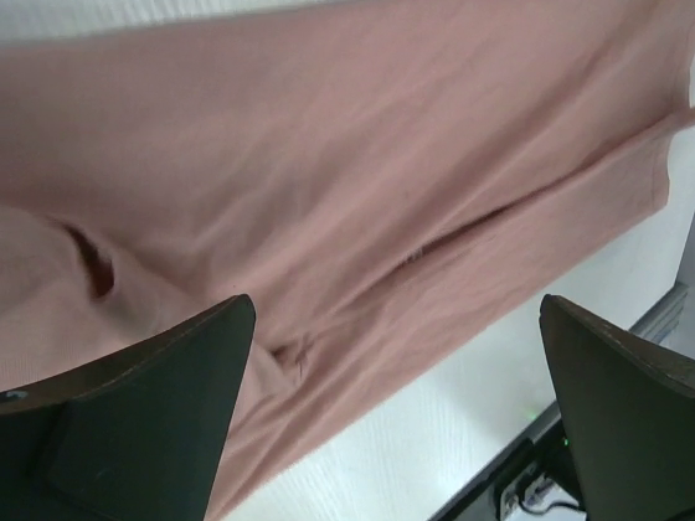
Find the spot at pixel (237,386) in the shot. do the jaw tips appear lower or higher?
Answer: Higher
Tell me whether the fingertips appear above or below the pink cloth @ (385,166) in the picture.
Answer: Below
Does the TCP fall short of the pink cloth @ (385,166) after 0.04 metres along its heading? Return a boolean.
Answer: True
